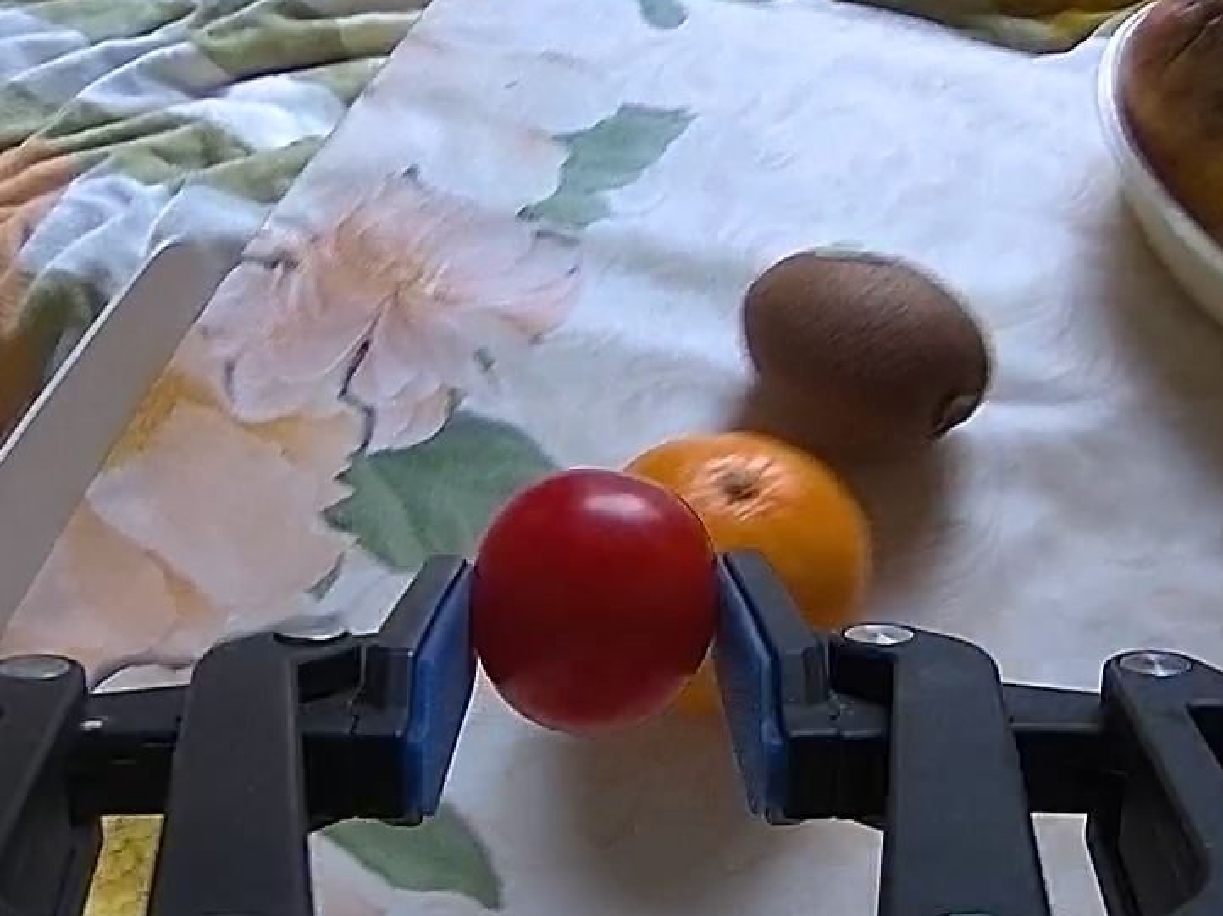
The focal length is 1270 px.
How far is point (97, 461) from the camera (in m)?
0.28
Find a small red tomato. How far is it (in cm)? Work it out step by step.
Pixel: (592, 571)
Endpoints: (593, 469), (593, 732)
Size in the image = 732 − 469 = 263 px
Physical size ≈ 2.9 cm
Distance = focal length × physical size ÷ size in the image = 1270 × 2.9 ÷ 263 = 14.0 cm
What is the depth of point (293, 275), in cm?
33.9
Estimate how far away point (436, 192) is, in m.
0.37
